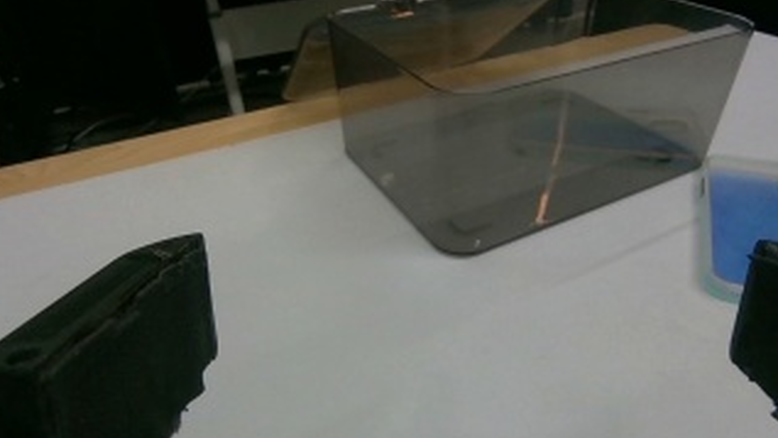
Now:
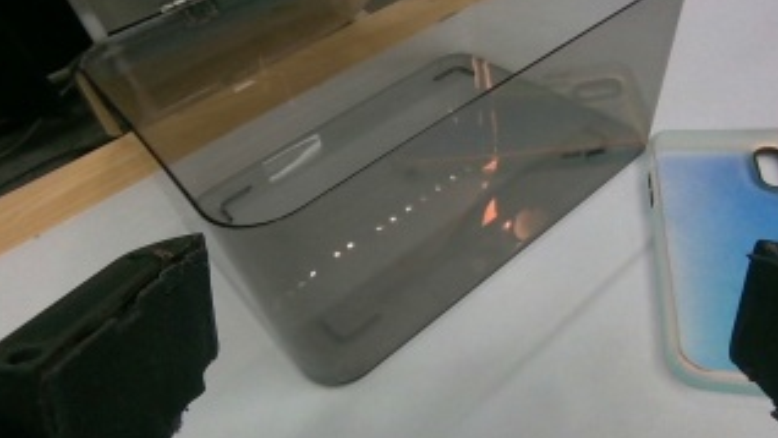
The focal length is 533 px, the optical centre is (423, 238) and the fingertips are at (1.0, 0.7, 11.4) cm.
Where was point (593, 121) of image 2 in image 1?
[663, 144]
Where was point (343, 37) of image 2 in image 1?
[466, 71]
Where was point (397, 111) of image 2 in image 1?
[510, 118]
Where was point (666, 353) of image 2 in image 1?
[702, 277]
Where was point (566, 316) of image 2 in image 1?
[628, 249]
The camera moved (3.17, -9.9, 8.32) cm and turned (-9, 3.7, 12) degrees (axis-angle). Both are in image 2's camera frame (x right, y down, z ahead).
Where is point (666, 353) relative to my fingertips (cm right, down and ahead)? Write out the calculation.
Match in image 1: (702, 277)
Lens distortion: small
With the camera's turn undone = (702, 277) rotated by (9, -3.7, -12) degrees = (655, 140)
Shift in y = 140 − 353 = -213 px
Pixels from centre = 140 − 238 = -98 px
Depth = (focal length × move down − pixels from centre × move ahead) ÷ shift = (533 × (-9.9) − (-98) × 8.32) ÷ (-213) = (-5276.7 − (-815.36)) ÷ (-213) = -4461.34 ÷ (-213) = 20.9 cm
Right of the camera = (x − centre x) × depth ÷ focal length = (666 − 423) × 20.9 ÷ 533 = 9.5 cm
Down from the camera = (y − centre y) × depth ÷ focal length = (353 − 238) × 20.9 ÷ 533 = 4.5 cm
Offset = (right, down, depth) − fingertips = (9.5, 4.5, 20.9) − (1.0, 0.7, 11.4) = (8.5, 3.8, 9.5) cm
Between the fingers? no
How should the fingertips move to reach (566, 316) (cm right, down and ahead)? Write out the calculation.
Match in image 1: (628, 249)
Lens distortion: small
With the camera's turn undone = (628, 249) rotated by (9, -3.7, -12) degrees = (581, 127)
Shift in y = 127 − 316 = -189 px
Pixels from centre = 127 − 238 = -111 px
Depth = (focal length × move down − pixels from centre × move ahead) ÷ shift = (533 × (-9.9) − (-111) × 8.32) ÷ (-189) = (-5276.7 − (-923.52)) ÷ (-189) = -4353.18 ÷ (-189) = 23.0 cm
Right of the camera = (x − centre x) × depth ÷ focal length = (566 − 423) × 23.0 ÷ 533 = 6.2 cm
Down from the camera = (y − centre y) × depth ÷ focal length = (316 − 238) × 23.0 ÷ 533 = 3.4 cm
Offset = (right, down, depth) − fingertips = (6.2, 3.4, 23.0) − (1.0, 0.7, 11.4) = (5.2, 2.7, 11.6) cm
Between the fingers? no
